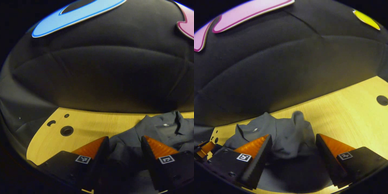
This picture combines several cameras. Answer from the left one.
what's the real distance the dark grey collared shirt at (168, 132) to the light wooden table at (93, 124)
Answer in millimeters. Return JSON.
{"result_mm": 260}
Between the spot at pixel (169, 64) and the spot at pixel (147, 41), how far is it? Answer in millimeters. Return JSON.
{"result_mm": 72}
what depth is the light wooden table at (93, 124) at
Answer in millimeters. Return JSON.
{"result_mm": 296}
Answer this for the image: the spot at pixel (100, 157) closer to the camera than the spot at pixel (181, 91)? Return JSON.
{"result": true}
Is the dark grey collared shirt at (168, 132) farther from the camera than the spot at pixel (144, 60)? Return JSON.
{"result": true}
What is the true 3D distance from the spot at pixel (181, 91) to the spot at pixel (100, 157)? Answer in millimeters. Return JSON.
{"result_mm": 252}
